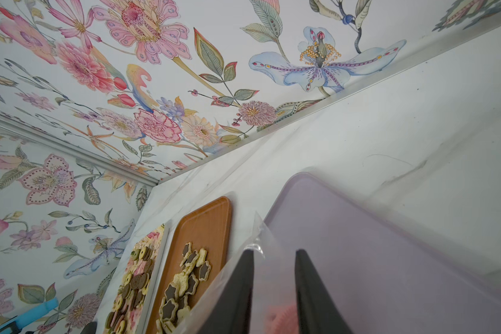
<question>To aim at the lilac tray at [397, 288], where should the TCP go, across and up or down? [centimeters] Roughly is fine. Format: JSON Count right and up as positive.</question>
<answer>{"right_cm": 11, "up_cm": -9}</answer>
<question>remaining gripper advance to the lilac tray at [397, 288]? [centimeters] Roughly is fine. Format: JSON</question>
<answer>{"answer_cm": 5}</answer>
